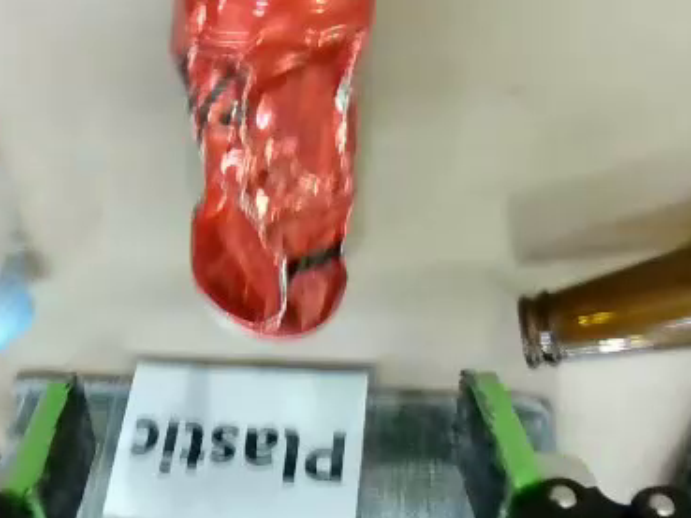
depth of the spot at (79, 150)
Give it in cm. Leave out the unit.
23.3
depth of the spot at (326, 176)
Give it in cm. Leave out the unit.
19.0
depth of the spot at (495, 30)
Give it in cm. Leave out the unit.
19.1
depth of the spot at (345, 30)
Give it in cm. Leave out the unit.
15.8
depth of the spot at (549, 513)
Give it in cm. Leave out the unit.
9.7
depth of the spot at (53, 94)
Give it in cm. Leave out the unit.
21.8
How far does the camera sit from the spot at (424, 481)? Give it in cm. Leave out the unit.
27.0
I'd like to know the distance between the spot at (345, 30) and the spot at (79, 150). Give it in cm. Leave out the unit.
12.4
